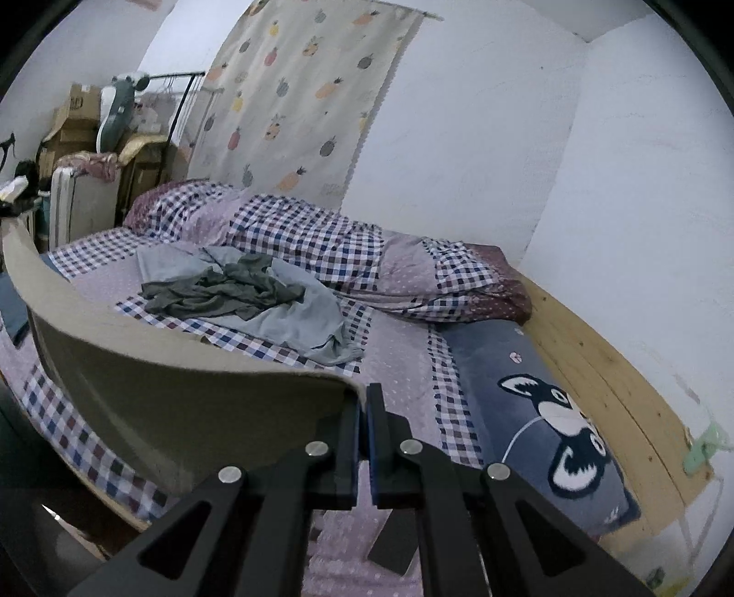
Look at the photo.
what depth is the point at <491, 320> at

About 109.4 centimeters

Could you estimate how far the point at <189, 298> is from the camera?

About 69.1 centimeters

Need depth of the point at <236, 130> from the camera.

About 129.7 centimeters

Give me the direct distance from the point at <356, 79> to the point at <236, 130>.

About 76.7 centimeters

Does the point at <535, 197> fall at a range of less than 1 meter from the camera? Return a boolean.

False

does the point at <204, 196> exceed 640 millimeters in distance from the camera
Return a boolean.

True

